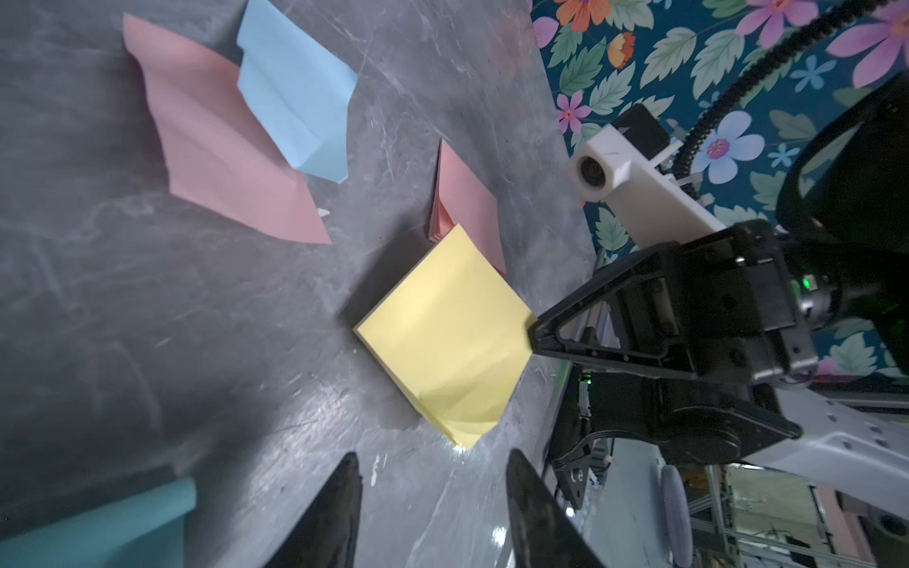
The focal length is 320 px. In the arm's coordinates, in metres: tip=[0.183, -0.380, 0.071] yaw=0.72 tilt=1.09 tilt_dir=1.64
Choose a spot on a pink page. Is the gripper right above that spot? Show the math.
Pink page: at (228, 168)
Spot straight below the gripper: (331, 447)
Error right in the picture ≈ -0.059 m
Error up in the picture ≈ 0.085 m
Picture right, in the arm's axes = (cos(yaw), sin(yaw)) = (cos(0.72), sin(0.72)) = (0.752, 0.659)
Picture up, in the arm's axes = (-sin(yaw), cos(yaw)) = (-0.659, 0.752)
Move = error right × picture right + error up × picture up = -0.059 × (0.752, 0.659) + 0.085 × (-0.659, 0.752) = (-0.100, 0.025) m
Target = tip + move = (0.183, -0.380) + (-0.100, 0.025) = (0.083, -0.355) m
Distance to move = √((-0.100)² + 0.025²) = 0.103 m
Lined up (within 0.02 m)? 0.103 ≥ 0.02, so no
